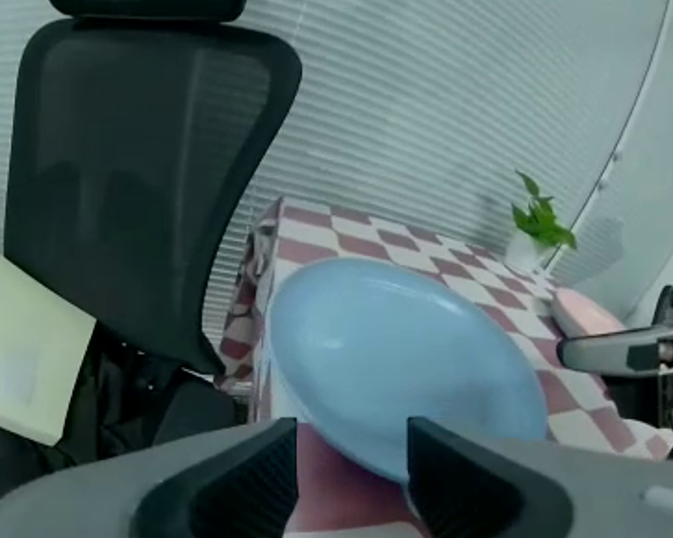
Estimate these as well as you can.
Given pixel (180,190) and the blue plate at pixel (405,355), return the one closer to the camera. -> the blue plate at pixel (405,355)
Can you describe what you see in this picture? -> My gripper is near a blue plate over a table with a checkered cloth, with a pink dish and a potted plant further back, a black mesh chair to the left and window blinds behind.
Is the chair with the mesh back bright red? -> No, it's black.
